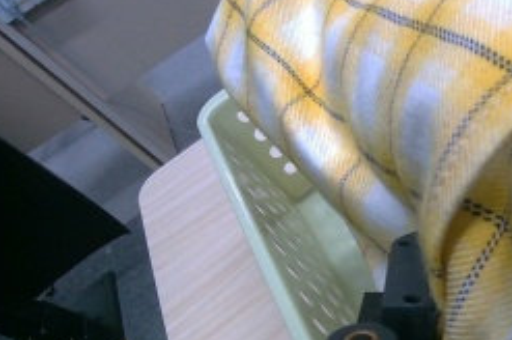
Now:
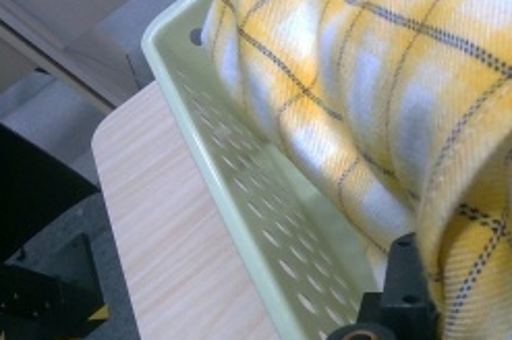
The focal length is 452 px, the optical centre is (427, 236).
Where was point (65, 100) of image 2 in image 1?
[103, 144]
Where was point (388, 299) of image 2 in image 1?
on the gripper
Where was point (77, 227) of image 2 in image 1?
[105, 265]
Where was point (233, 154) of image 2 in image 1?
[274, 218]
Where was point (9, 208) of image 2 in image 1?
[45, 246]
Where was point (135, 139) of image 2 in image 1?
[179, 194]
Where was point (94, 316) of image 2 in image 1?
out of view
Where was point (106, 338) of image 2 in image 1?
out of view
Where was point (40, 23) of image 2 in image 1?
[89, 78]
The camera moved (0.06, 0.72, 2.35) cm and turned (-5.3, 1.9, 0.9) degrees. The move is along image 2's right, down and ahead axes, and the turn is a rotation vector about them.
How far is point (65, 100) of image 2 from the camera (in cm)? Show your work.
Match in image 1: (103, 144)
Lens distortion: small
With the camera's turn undone = (103, 144) rotated by (5.3, -1.9, -0.9) degrees = (70, 102)
Shift in x = 70 - 65 = 5 px, too small to triangulate
Estimated depth: about 174.2 cm
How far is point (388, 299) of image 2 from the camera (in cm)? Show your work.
Match in image 1: it moves with the camera, so can't triangulate
Estimated depth: about 7.8 cm
